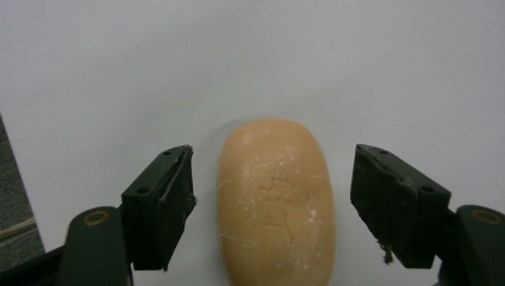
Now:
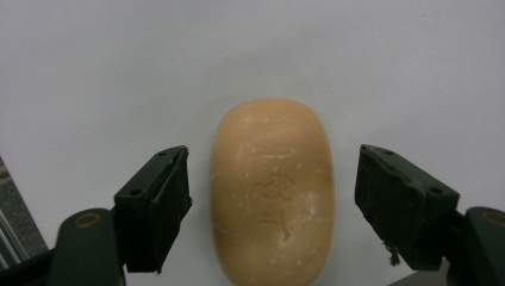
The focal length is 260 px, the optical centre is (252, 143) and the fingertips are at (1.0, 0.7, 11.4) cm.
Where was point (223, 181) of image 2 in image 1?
[229, 188]
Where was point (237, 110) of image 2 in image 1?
[240, 128]
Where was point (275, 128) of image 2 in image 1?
[275, 138]
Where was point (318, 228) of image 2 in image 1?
[321, 230]
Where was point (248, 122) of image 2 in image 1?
[251, 135]
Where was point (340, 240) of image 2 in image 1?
[341, 246]
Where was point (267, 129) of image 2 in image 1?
[267, 139]
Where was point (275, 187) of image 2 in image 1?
[278, 190]
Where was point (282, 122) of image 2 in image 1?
[281, 134]
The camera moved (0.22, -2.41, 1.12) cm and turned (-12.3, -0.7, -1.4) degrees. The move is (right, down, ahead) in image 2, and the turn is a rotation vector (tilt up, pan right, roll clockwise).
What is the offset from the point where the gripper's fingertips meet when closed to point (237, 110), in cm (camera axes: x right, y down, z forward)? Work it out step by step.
Match in image 1: (240, 128)
Lens distortion: small
With the camera's turn undone = (240, 128) rotated by (12.3, 0.7, 1.4) degrees = (244, 70)
Shift in y = 70 - 110 = -40 px
Pixels from centre = 70 - 143 = -73 px
Depth = (focal length · move down - pixels from centre · move ahead) / shift = (260 · (-2.41) - (-73) · 1.12) / (-40) = (-626.6 - (-81.76)) / (-40) = -544.84 / (-40) = 13.6 cm
Right of the camera = (x - centre x) · depth / focal length = (237 - 252) · 13.6 / 260 = -0.8 cm
Down from the camera = (y - centre y) · depth / focal length = (110 - 143) · 13.6 / 260 = -1.7 cm
Offset = (right, down, depth) - fingertips = (-0.8, -1.7, 13.6) - (1.0, 0.7, 11.4) = (-1.8, -2.4, 2.2) cm
Between the fingers? no
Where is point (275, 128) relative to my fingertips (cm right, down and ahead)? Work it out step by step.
Match in image 1: (275, 138)
Lens distortion: small
With the camera's turn undone = (275, 138) rotated by (12.3, 0.7, 1.4) degrees = (280, 82)
Shift in y = 82 - 128 = -46 px
Pixels from centre = 82 - 143 = -61 px
Depth = (focal length · move down - pixels from centre · move ahead) / shift = (260 · (-2.41) - (-61) · 1.12) / (-46) = (-626.6 - (-68.32)) / (-46) = -558.28 / (-46) = 12.1 cm
Right of the camera = (x - centre x) · depth / focal length = (275 - 252) · 12.1 / 260 = 1.1 cm
Down from the camera = (y - centre y) · depth / focal length = (128 - 143) · 12.1 / 260 = -0.7 cm
Offset = (right, down, depth) - fingertips = (1.1, -0.7, 12.1) - (1.0, 0.7, 11.4) = (0.1, -1.4, 0.7) cm
Between the fingers? maybe
